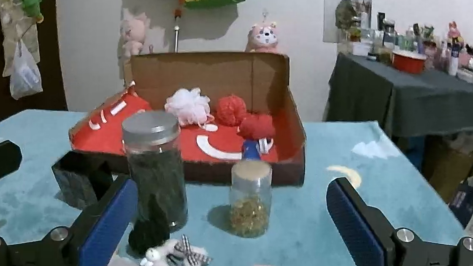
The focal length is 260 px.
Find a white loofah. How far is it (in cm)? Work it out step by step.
Position in the image: (188, 105)
Edge pixels: (175, 92), (205, 124)
Size in pixels = √((205 − 175)² + (124 − 92)²) = 44 px
True size ≈ 8.8 cm
Distance from the camera = focal length × true size / size in pixels = 260 × 8.8 / 44 = 52.0 cm
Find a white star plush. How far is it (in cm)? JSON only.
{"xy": [176, 261], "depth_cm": 21.2}
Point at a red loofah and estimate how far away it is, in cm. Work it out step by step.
Position in the image: (231, 109)
Edge pixels: (215, 107), (248, 113)
Size in pixels = √((248 − 215)² + (113 − 107)²) = 34 px
True size ≈ 7.0 cm
Distance from the camera = focal length × true size / size in pixels = 260 × 7.0 / 34 = 53.5 cm
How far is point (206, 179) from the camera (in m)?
0.35
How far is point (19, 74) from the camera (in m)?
1.08
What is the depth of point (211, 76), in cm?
56.5
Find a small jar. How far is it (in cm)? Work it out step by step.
Position in the image: (250, 198)
Edge pixels: (229, 198), (271, 198)
Size in pixels = 271 − 229 = 42 px
True size ≈ 4.2 cm
Distance from the camera = focal length × true size / size in pixels = 260 × 4.2 / 42 = 26.0 cm
